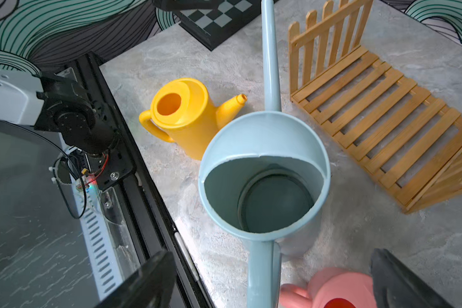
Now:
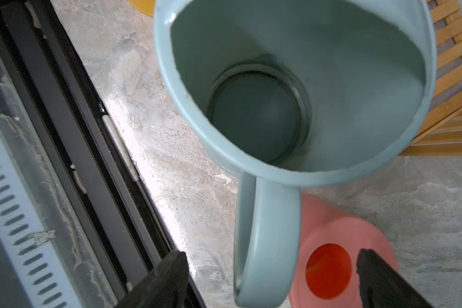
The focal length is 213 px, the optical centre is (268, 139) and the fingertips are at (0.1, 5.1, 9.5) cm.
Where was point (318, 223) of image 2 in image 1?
[321, 285]
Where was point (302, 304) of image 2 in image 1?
out of view
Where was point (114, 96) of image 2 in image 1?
[181, 217]
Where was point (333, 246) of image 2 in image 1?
[339, 302]
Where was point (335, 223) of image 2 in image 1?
[335, 280]
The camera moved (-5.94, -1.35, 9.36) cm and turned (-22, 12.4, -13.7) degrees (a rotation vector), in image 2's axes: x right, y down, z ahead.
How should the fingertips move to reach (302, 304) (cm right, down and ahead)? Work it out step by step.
Same point in image 1: out of view, so can't triangulate
Depth by eye ≈ 16.0 cm
Right of the camera ≈ 2.5 cm
Down from the camera ≈ 11.6 cm
Offset = (right, down, depth) - fingertips = (2.5, 11.6, 16.0) - (0.1, 5.1, 9.5) = (2.4, 6.5, 6.5) cm
Between the fingers? no
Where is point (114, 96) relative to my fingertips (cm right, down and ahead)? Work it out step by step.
Same point in image 1: (181, 217)
Lens distortion: small, but non-square pixels can throw off triangulation
Depth by eye ≈ 25.1 cm
Right of the camera ≈ -18.2 cm
Down from the camera ≈ -4.8 cm
Offset = (right, down, depth) - fingertips = (-18.2, -4.8, 25.1) - (0.1, 5.1, 9.5) = (-18.3, -9.9, 15.6) cm
Between the fingers? no
